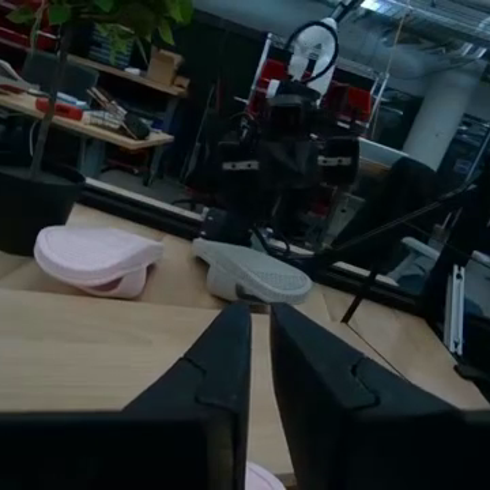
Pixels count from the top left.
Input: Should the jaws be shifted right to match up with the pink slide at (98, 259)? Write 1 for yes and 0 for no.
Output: 0
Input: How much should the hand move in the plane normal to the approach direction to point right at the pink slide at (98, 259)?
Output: Left by 12.7 cm and down by 9.7 cm.
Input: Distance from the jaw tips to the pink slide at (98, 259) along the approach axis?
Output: Roughly 29.4 cm.
